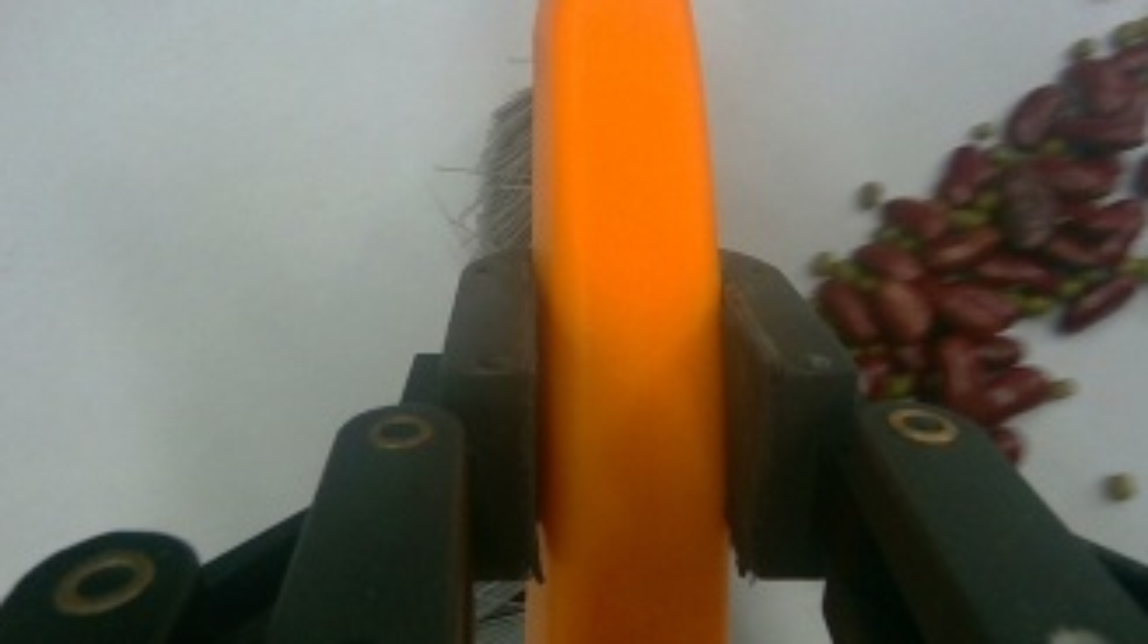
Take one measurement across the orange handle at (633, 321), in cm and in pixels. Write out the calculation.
Physical span ≈ 2.1 cm
Edges: (540, 321), (719, 321)
Apparent span = 719 - 540 = 179 px
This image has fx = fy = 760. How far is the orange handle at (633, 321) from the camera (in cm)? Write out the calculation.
Distance = focal length × physical span / apparent span = 760 × 2.1 / 179 = 8.9 cm
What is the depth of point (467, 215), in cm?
16.6
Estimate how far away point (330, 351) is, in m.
0.161
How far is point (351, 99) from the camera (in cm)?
17.8
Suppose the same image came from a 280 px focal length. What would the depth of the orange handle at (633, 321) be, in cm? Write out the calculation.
Distance = focal length × physical span / apparent span = 280 × 2.1 / 179 = 3.3 cm
